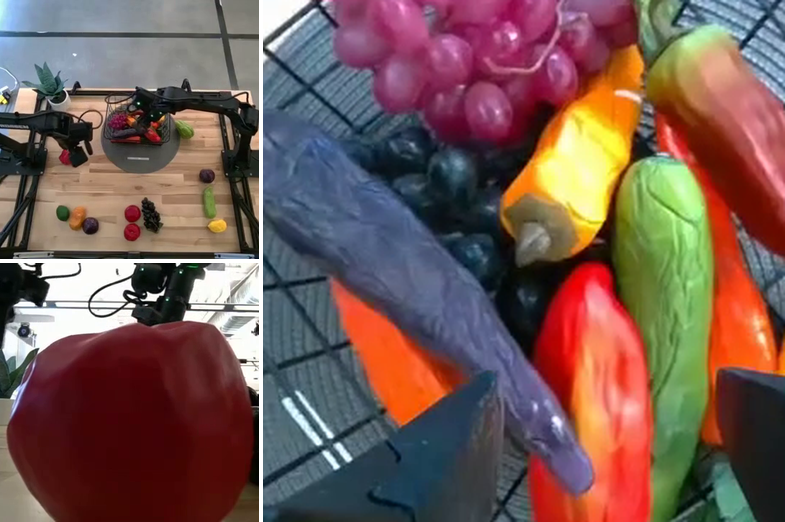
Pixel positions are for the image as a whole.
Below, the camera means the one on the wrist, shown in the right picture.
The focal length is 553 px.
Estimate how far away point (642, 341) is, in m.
0.185
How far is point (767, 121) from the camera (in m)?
0.194
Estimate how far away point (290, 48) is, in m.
0.261
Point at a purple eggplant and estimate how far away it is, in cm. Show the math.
Pixel: (374, 244)
Opposite edges: (390, 319), (449, 252)
Size in the image = √((449 − 390)² + (319 − 252)²) = 89 px
Actual size ≈ 2.8 cm
Distance from the camera = focal length × actual size ÷ size in the image = 553 × 2.8 ÷ 89 = 17.4 cm
